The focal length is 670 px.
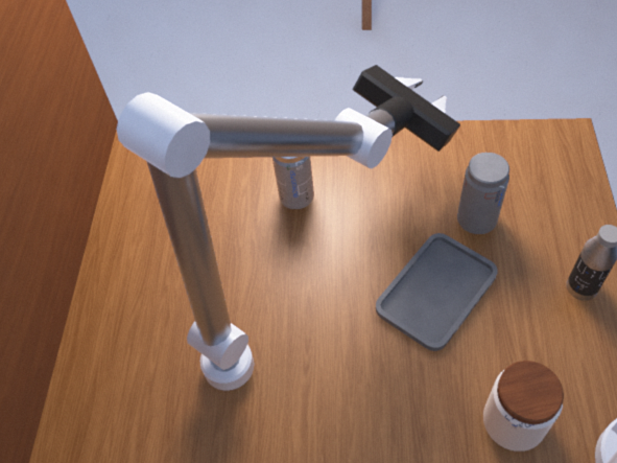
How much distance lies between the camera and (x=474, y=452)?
0.906 m

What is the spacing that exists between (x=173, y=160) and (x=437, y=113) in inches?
20.39

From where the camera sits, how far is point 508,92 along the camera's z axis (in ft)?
7.606

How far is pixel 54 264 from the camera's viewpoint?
103.2 cm

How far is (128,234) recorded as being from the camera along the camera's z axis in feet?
3.794

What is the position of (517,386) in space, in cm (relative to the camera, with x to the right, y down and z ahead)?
(26.3, 19.4, 83.5)

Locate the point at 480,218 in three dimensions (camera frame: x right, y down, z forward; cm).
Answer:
(27.5, -2.0, 106.5)

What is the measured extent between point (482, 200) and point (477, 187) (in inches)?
1.01

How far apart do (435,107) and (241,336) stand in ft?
1.468

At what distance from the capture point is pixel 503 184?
1011mm

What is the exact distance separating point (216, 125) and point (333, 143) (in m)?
0.185

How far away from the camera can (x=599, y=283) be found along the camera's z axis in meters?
0.983

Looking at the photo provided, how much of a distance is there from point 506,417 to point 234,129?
0.492 metres

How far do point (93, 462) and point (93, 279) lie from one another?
0.984ft

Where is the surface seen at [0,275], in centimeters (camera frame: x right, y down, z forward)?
(-39.5, 5.6, 87.8)

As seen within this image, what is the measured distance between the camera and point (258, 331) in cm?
103.4

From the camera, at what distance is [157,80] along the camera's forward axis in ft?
8.095

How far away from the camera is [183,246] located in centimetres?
72.3
